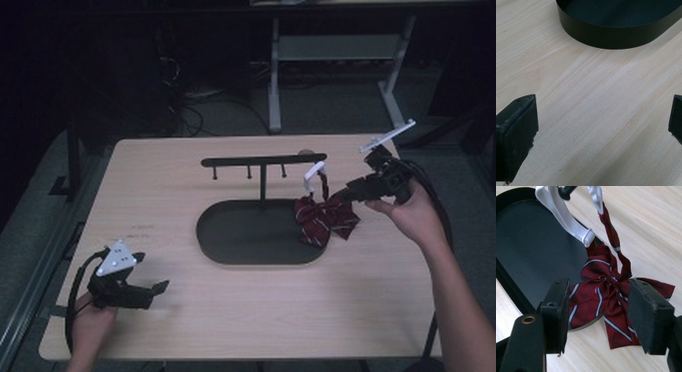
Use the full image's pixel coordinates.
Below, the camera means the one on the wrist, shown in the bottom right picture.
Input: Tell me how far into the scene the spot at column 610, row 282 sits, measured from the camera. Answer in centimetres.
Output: Approximately 21.3 centimetres
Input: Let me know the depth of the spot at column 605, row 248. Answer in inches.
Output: Approximately 8.9 inches
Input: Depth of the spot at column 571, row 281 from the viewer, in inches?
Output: Approximately 10.5 inches
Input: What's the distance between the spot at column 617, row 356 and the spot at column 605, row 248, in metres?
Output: Approximately 0.144 metres
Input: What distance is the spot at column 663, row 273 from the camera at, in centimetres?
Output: Approximately 25.5 centimetres
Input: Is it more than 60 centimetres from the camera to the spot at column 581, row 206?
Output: No
